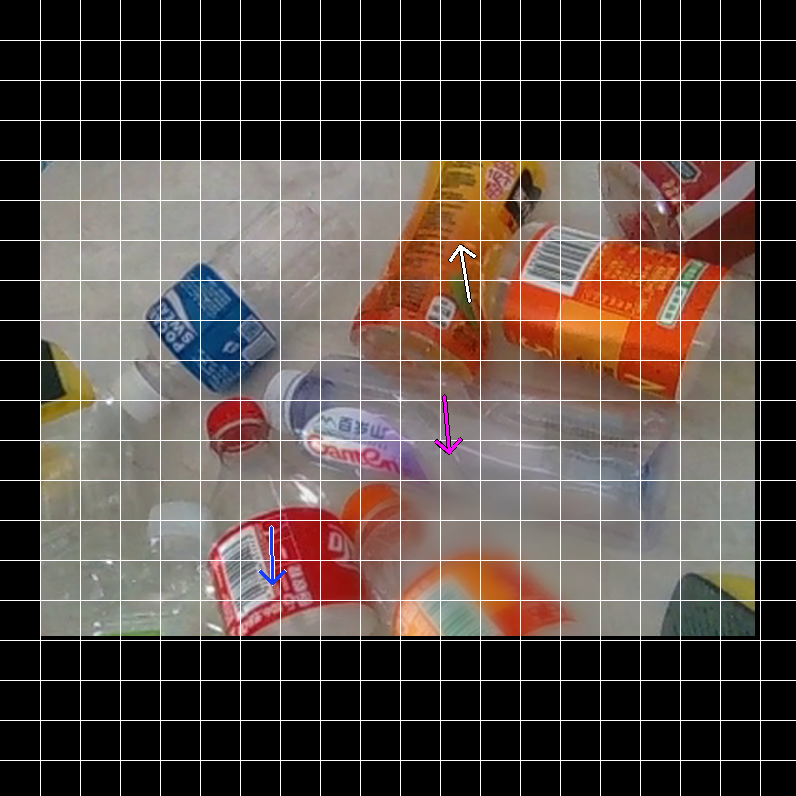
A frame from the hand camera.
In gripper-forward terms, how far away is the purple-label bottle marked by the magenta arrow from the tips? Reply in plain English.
Close to 17.8cm.
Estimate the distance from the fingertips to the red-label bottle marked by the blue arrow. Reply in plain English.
Approximately 20.0cm.
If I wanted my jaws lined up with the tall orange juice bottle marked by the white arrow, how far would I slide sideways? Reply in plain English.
It's 7.7cm right.
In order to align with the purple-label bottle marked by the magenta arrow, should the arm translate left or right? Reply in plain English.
Hmm, right.
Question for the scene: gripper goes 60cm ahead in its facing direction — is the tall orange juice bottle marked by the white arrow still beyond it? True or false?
False.
